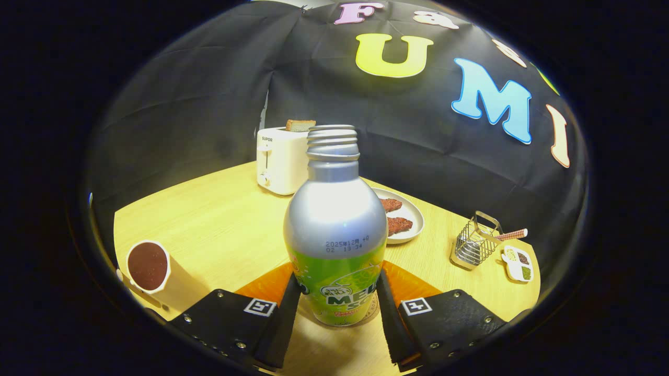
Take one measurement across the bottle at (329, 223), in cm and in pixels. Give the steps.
Physical span ≈ 5.9 cm
Endpoints: (284, 216), (387, 233)
Span in the image = sqrt((387 - 284)^2 + (233 - 216)^2) = 104 px
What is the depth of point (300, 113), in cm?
72.8
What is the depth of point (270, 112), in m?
0.833
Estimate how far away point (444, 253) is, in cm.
29.0
